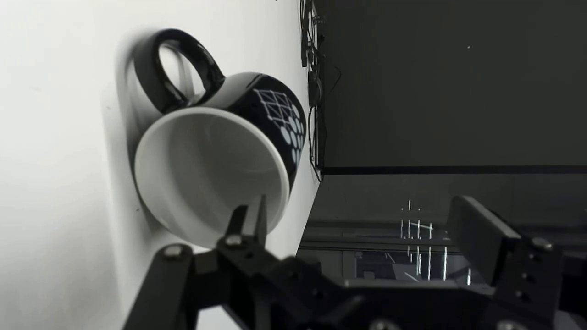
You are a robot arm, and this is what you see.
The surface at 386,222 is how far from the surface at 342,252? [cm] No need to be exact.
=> Approximately 57 cm.
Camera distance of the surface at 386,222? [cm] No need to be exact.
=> That's 355 cm.
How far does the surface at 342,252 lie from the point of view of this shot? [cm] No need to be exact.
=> Close to 345 cm.
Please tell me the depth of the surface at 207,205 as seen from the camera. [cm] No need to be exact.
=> The camera is 21 cm from the surface at 207,205.
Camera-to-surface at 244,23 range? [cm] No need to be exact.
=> 37 cm.
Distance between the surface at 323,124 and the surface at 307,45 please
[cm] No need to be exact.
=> My estimate is 43 cm.
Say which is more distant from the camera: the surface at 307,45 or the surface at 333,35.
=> My answer is the surface at 333,35.
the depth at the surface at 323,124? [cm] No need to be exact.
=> I'd say 127 cm.
